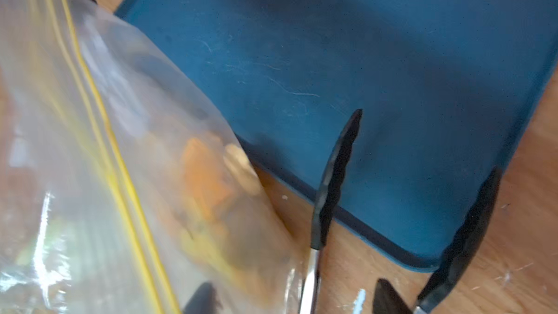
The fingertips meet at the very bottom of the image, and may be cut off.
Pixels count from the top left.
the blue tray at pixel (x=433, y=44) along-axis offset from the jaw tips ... 20.5 centimeters.
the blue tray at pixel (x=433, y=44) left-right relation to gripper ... Right.
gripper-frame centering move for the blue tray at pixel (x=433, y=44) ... 11.6 centimeters right / 2.2 centimeters up.
